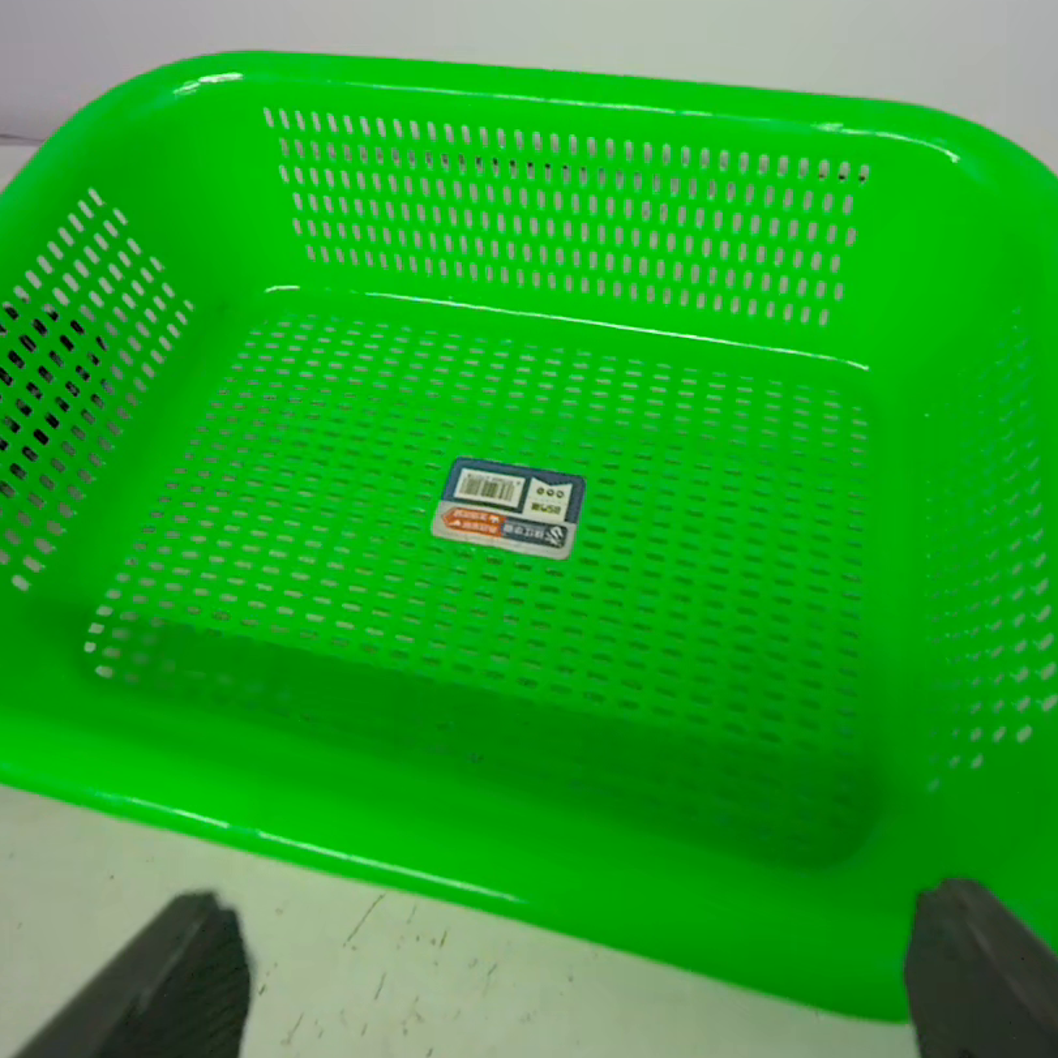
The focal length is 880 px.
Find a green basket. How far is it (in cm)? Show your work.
Location: (742, 669)
Edge pixels: (393, 886), (612, 79)
Size in pixels = √((612 - 393)² + (886 - 79)²) = 836 px
True size ≈ 26.8 cm
Distance = focal length × true size / size in pixels = 880 × 26.8 / 836 = 28.2 cm
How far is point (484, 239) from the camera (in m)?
0.386
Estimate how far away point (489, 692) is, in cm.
30.4
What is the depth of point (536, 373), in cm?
38.8
